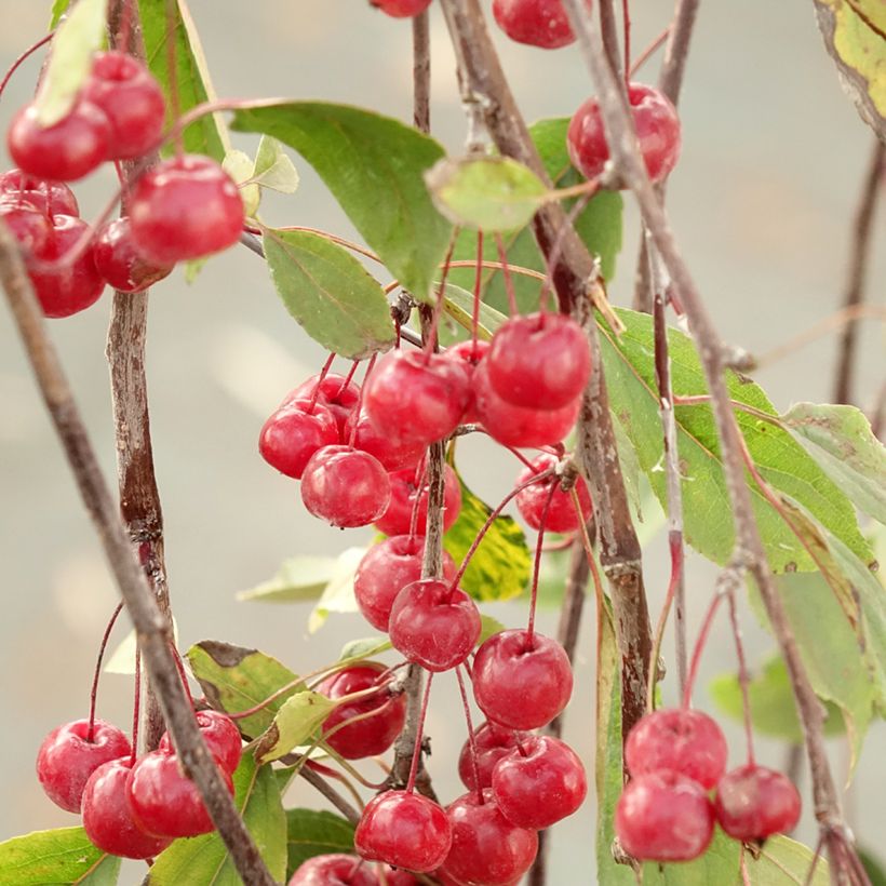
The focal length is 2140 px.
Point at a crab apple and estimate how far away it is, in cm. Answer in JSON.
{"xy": [185, 210], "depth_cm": 32.2}
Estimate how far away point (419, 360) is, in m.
0.359
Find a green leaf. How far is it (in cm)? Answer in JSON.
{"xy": [706, 450], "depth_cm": 45.7}
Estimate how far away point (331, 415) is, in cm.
45.5
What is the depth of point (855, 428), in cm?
43.2
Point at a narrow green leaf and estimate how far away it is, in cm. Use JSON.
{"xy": [368, 179], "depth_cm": 36.3}
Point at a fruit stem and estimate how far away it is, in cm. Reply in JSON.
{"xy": [99, 671], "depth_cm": 47.9}
